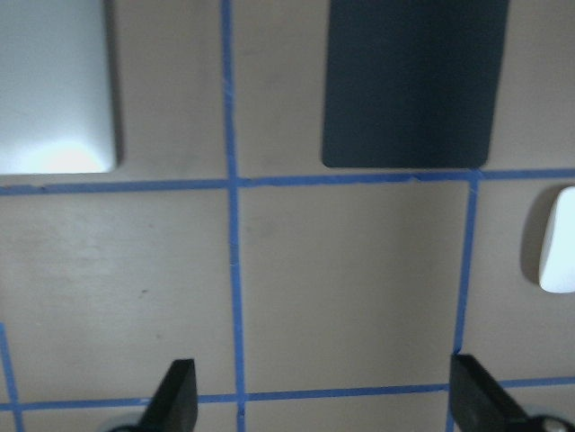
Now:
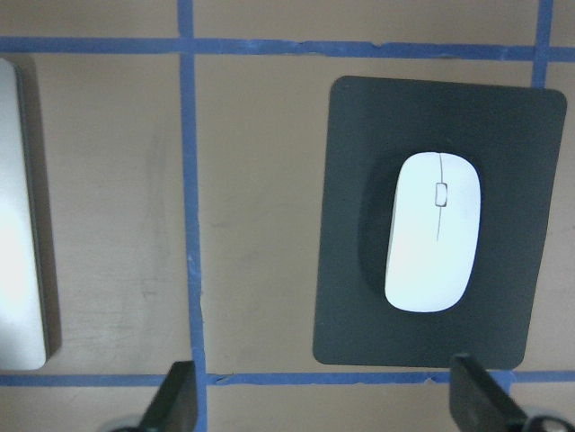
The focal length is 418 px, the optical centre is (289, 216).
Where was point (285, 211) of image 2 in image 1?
[295, 36]
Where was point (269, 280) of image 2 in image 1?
[284, 96]
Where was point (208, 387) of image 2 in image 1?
[240, 189]
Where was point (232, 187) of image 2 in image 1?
[253, 17]
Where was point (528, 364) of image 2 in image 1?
[492, 163]
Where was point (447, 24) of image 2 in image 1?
out of view
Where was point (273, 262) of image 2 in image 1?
[287, 80]
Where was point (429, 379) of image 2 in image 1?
[413, 178]
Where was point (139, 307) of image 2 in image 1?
[184, 121]
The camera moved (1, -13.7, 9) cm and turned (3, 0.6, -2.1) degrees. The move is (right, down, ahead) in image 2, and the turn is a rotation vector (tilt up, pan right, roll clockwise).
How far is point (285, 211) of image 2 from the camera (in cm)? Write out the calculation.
Same point in image 1: (295, 36)
Lens distortion: small
Corrected for the turn = (295, 36) rotated by (-3, -0.6, 2.1) degrees = (297, 62)
Parallax in y = 62 - 211 = -149 px
Pixels from centre = 62 - 216 = -154 px
Depth = (focal length * move down - pixels from centre * move ahead) / parallax = (418 * (-13.7) - (-154) * 9) / (-149) = (-5726.6 - (-1386)) / (-149) = -4340.6 / (-149) = 29.1 cm
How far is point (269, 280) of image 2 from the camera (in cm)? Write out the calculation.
Same point in image 1: (284, 96)
Lens distortion: small
Corrected for the turn = (284, 96) rotated by (-3, -0.6, 2.1) degrees = (284, 119)
Parallax in y = 119 - 280 = -161 px
Pixels from centre = 119 - 216 = -97 px
Depth = (focal length * move down - pixels from centre * move ahead) / parallax = (418 * (-13.7) - (-97) * 9) / (-161) = (-5726.6 - (-873)) / (-161) = -4853.6 / (-161) = 30.1 cm
